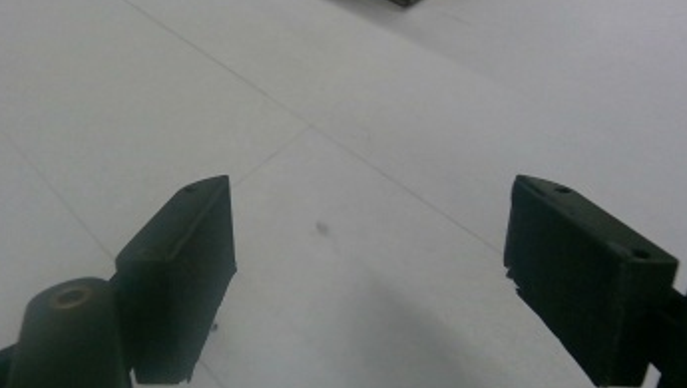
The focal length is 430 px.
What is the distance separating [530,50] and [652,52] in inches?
2.47

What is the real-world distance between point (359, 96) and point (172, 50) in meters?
0.099

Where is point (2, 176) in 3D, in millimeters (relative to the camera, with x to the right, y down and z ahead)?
(-137, -7, 168)

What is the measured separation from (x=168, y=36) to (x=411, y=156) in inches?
5.60

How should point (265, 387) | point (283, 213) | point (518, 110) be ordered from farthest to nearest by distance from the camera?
1. point (518, 110)
2. point (283, 213)
3. point (265, 387)

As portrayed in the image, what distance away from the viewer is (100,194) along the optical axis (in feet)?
0.538

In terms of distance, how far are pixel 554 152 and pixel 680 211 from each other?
4.9cm

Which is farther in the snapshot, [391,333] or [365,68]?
[365,68]

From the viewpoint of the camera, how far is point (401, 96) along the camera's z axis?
0.646 feet

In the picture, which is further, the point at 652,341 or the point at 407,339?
the point at 407,339

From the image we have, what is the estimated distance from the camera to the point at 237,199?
0.163 metres

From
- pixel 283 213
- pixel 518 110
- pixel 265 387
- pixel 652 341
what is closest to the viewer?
pixel 652 341

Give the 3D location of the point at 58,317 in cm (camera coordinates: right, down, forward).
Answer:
(-4.0, 1.8, 6.0)

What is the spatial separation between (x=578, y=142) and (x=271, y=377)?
6.06 inches

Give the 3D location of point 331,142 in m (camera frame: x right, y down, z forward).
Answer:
(-0.005, -0.022, 0.180)

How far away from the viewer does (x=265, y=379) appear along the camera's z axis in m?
0.128

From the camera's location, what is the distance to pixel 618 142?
0.611 ft

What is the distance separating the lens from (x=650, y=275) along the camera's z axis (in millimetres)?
69

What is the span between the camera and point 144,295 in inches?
2.68

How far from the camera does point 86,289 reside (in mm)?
66

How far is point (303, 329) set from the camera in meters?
0.136

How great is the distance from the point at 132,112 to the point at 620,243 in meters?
0.187

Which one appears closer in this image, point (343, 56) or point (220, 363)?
point (220, 363)
